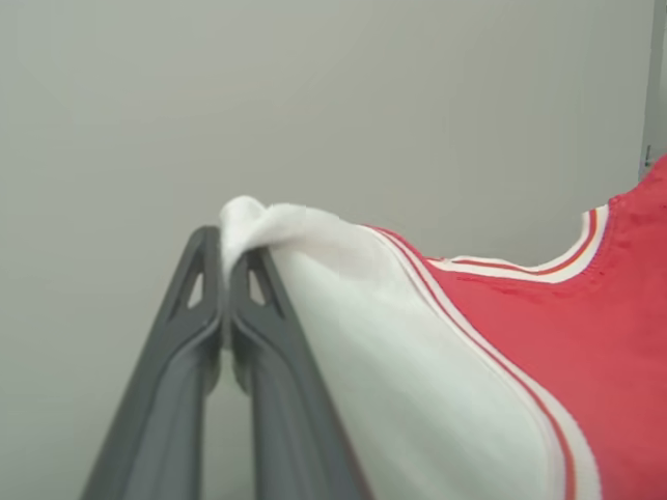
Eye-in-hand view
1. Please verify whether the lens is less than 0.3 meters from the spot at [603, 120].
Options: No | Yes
No
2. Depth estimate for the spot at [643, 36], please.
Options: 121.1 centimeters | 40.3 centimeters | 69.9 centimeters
69.9 centimeters
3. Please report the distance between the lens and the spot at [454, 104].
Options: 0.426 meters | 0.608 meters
0.608 meters
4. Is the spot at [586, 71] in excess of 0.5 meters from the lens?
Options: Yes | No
Yes
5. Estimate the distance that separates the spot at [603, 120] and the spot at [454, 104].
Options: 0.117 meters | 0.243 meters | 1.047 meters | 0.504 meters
0.243 meters
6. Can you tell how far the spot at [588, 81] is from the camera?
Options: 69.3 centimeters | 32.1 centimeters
69.3 centimeters
